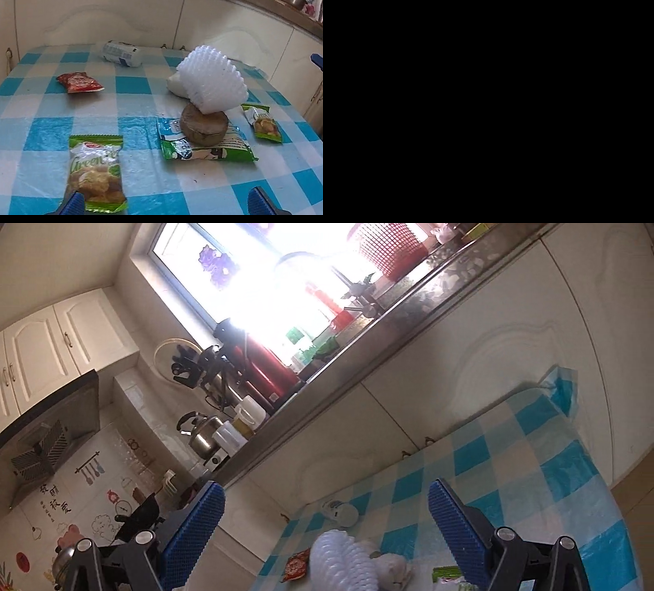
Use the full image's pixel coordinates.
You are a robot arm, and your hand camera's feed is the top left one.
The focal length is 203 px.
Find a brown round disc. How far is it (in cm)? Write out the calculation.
Position in the image: (204, 128)
Endpoints: (180, 120), (225, 133)
Size in pixels = √((225 - 180)² + (133 - 120)²) = 47 px
Actual size ≈ 5.4 cm
Distance = focal length × actual size / size in pixels = 203 × 5.4 / 47 = 23.3 cm
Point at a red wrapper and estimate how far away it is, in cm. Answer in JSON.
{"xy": [78, 82], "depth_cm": 26.6}
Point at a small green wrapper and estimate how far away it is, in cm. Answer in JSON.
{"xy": [263, 123], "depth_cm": 29.0}
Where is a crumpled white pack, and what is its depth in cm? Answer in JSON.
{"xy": [123, 53], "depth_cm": 34.4}
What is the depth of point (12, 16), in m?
0.306
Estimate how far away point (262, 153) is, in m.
0.259
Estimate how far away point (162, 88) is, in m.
0.331
